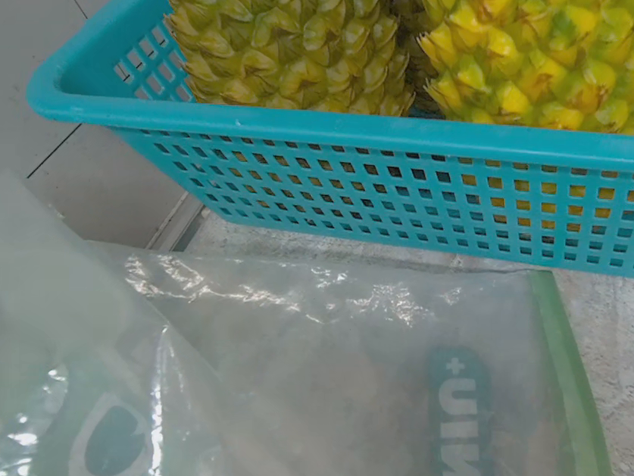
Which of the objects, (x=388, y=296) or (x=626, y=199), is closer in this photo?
(x=626, y=199)

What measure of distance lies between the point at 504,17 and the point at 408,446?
15.7 cm

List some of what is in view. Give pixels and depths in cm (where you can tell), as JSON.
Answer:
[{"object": "teal basket", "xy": [460, 143], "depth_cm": 15.7}, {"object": "clear zip-top bag", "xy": [369, 389]}]

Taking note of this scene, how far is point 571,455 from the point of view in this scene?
179mm

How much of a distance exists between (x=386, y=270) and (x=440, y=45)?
4.51 inches

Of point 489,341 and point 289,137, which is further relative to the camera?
point 489,341

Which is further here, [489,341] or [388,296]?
[388,296]

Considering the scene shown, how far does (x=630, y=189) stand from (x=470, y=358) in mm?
99

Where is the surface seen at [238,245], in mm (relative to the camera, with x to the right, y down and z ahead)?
(-40, 4, 313)

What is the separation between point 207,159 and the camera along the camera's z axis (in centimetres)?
25.4

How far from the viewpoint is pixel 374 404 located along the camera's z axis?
221 millimetres

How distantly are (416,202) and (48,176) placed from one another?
0.753 feet

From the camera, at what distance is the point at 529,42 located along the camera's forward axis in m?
0.152

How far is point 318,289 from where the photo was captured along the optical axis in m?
0.268

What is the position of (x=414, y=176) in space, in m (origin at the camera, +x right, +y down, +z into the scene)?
(0.040, -0.023, 0.202)

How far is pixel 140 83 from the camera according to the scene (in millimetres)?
295

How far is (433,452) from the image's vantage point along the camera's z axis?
0.656ft

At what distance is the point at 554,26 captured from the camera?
0.477 feet
